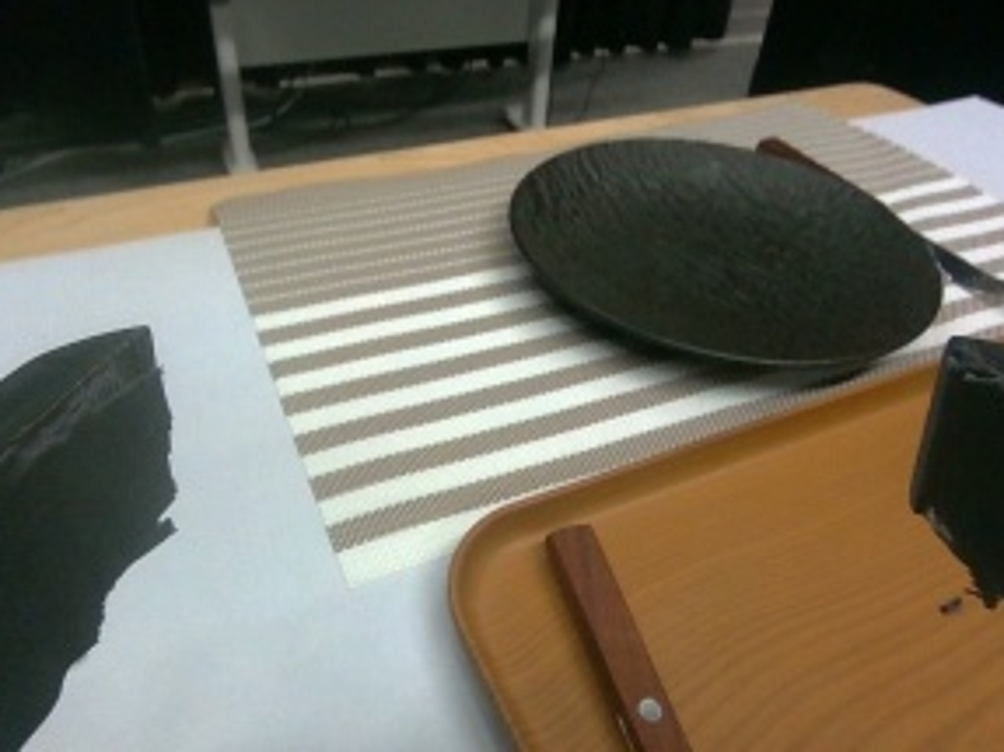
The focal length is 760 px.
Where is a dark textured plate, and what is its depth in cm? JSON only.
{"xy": [708, 246], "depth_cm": 39.5}
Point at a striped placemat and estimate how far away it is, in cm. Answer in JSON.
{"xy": [460, 396], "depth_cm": 31.0}
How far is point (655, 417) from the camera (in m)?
0.305
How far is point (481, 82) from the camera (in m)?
2.327
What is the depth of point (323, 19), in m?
1.699
